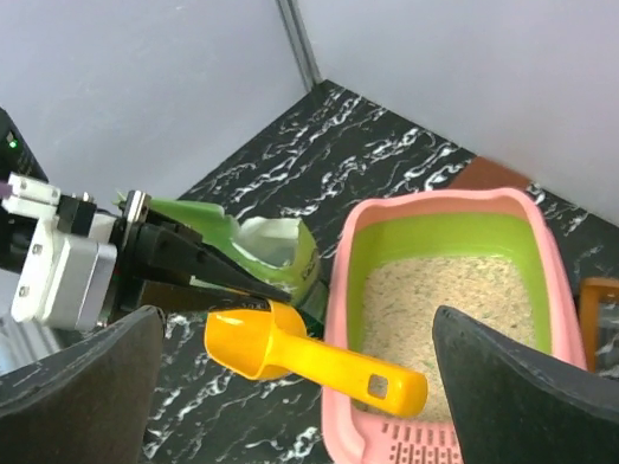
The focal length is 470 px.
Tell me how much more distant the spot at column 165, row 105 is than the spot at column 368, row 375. 63.7 cm
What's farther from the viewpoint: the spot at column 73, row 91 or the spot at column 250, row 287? the spot at column 73, row 91
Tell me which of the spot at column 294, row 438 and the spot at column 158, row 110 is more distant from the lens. the spot at column 158, row 110
